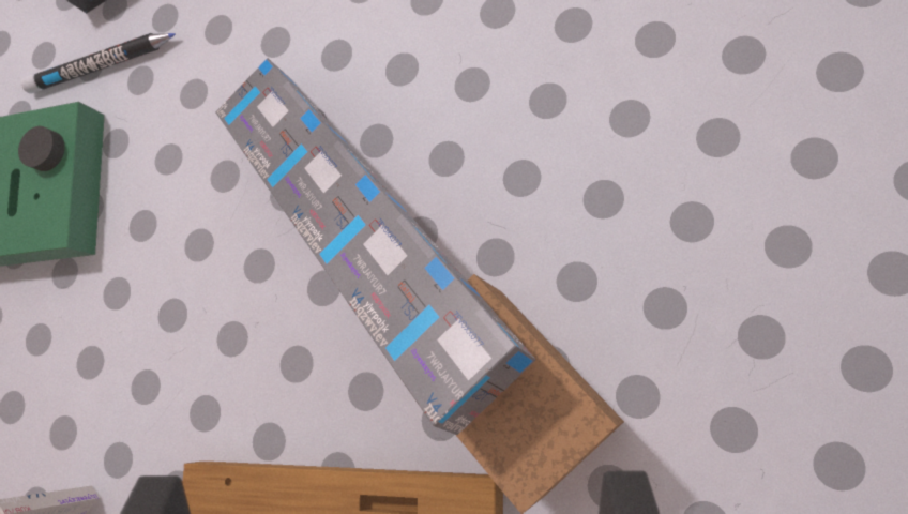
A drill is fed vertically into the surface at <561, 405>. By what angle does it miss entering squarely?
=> 0°
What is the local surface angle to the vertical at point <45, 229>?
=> 90°
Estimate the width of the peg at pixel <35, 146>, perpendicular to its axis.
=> 26 mm
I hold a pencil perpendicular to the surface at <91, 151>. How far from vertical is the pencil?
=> 90°
